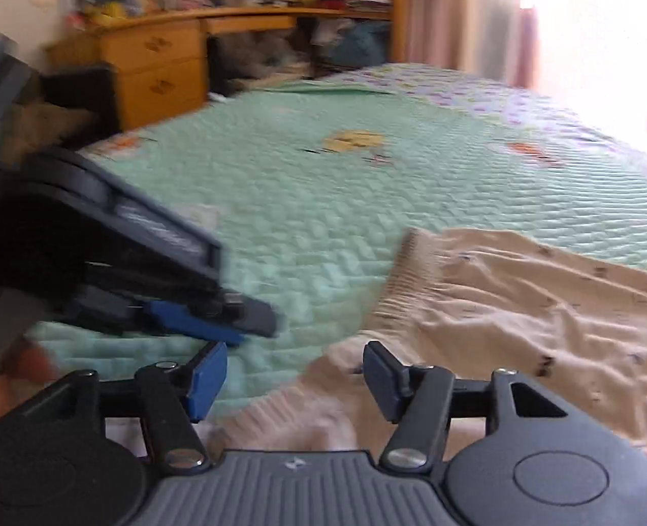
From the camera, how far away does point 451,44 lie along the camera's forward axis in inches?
72.61

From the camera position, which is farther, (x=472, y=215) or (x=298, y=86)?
(x=298, y=86)

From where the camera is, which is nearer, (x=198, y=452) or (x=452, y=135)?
(x=198, y=452)

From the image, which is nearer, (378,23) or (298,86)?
(298,86)

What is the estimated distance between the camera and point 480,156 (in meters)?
0.500

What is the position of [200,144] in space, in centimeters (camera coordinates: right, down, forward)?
(-16.5, -16.1, 48.0)

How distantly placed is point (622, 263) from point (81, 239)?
43.3 cm

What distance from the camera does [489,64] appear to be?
1816 mm

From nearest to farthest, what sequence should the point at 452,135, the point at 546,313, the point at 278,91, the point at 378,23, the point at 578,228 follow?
the point at 546,313 < the point at 578,228 < the point at 452,135 < the point at 278,91 < the point at 378,23

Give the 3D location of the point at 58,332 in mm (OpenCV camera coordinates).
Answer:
(-174, 47, 204)

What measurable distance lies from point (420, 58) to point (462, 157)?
1856 mm

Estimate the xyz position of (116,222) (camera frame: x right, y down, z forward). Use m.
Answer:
(-0.060, -0.012, 0.099)

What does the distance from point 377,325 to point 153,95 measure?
1.281 meters

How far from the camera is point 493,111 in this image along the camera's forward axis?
2.673 feet

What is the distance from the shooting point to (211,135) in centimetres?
50.8

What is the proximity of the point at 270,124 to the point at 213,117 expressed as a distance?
112mm

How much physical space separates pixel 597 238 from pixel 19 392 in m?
0.480

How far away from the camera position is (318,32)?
1.921 m

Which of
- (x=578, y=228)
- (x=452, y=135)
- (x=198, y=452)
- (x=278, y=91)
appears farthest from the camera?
(x=278, y=91)

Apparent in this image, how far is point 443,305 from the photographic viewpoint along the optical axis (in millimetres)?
230

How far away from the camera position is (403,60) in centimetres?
192.7

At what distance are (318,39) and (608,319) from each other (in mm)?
2170

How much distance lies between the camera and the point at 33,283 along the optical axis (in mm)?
108
